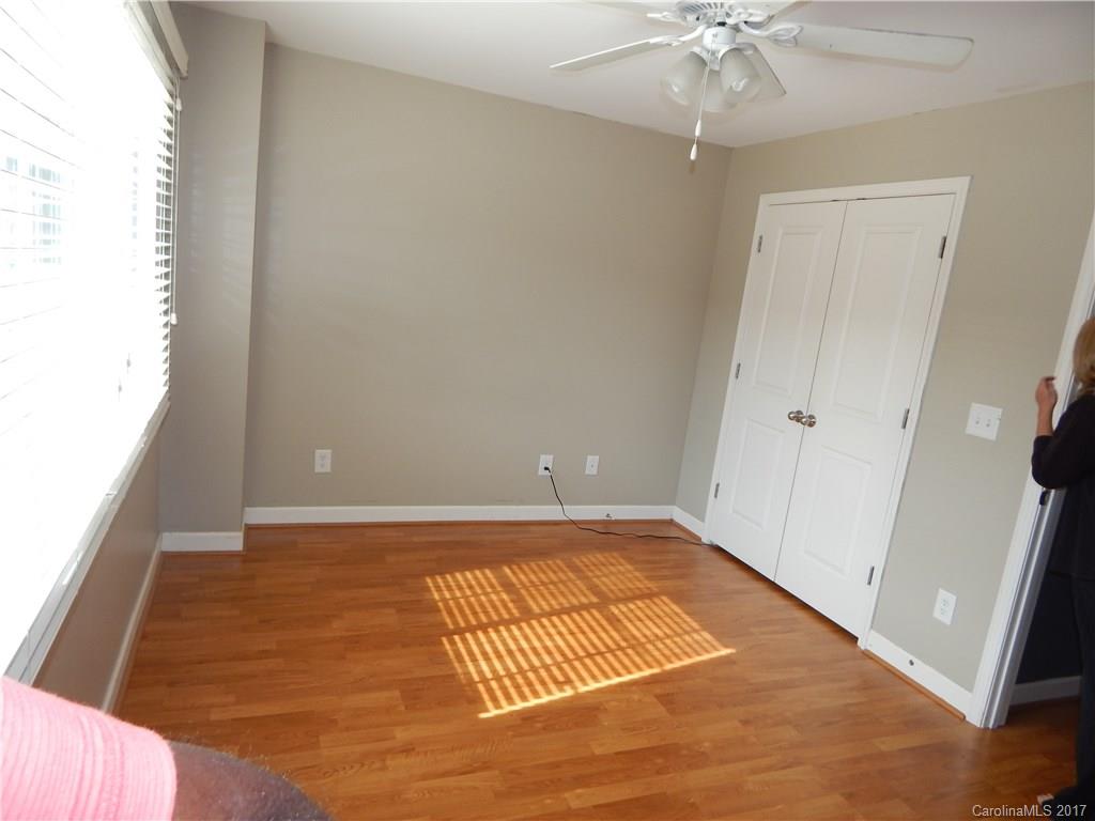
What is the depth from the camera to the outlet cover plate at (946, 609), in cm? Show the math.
Edges: (948, 591), (941, 622)
Actual span parallel to the image plane ≈ 13.3 cm
Span in pixels = √((948 - 941)² + (622 - 591)²) = 32 px
Focal length ≈ 700 px
Distance from the camera = focal length · actual span / span in pixels = 700 · 13.3 / 32 = 290.9 cm
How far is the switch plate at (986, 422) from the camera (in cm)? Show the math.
Edges: (987, 405), (979, 438)
Actual span parallel to the image plane ≈ 13.6 cm
Span in pixels = √((987 - 979)² + (438 - 405)²) = 34 px
Distance from the camera = focal length · actual span / span in pixels = 700 · 13.6 / 34 = 280.0 cm
